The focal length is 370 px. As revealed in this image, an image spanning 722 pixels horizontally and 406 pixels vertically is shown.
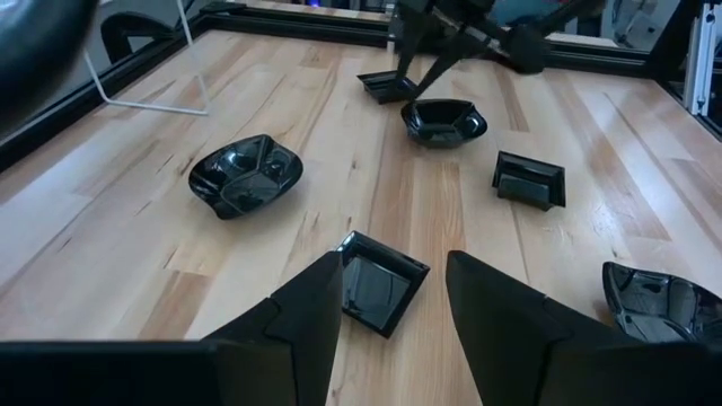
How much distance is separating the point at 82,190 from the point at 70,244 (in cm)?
6.4

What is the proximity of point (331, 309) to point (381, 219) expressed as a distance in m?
0.22

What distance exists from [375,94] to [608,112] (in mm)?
305

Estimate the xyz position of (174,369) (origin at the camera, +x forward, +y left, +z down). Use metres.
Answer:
(0.035, 0.018, 0.016)

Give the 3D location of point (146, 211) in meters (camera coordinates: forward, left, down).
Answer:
(0.294, 0.176, 0.004)

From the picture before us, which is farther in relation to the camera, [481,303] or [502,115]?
[502,115]

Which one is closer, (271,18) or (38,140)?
(38,140)

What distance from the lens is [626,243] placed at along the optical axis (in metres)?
0.30

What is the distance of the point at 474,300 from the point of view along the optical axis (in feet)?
0.28

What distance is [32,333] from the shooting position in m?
0.22

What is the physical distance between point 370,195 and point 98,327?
21.4 centimetres

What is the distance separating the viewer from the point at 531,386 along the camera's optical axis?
63 millimetres

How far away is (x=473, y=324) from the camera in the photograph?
0.09m

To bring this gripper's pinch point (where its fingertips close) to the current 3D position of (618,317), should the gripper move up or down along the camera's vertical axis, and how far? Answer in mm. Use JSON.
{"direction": "down", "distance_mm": 49}

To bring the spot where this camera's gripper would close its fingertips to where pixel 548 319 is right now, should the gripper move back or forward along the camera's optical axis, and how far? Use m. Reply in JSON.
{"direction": "back", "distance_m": 0.045}

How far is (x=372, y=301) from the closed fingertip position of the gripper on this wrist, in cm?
13.5

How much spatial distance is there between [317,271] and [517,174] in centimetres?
30.5

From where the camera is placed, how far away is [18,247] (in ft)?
0.85

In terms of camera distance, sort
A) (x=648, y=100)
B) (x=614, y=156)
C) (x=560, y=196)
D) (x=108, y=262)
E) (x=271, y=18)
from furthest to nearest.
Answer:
(x=271, y=18)
(x=648, y=100)
(x=614, y=156)
(x=560, y=196)
(x=108, y=262)

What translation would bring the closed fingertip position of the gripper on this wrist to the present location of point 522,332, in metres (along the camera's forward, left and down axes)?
(-0.044, -0.019, 0.004)

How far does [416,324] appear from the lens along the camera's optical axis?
23.6 centimetres

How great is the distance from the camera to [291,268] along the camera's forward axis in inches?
10.30

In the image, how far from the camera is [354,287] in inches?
9.65

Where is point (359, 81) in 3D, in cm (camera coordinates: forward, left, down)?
(49.3, 0.5, -16.8)

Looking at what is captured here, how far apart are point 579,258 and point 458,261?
23.5 cm

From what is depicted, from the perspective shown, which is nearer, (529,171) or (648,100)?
(529,171)

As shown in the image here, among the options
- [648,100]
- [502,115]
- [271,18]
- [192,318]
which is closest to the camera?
[192,318]
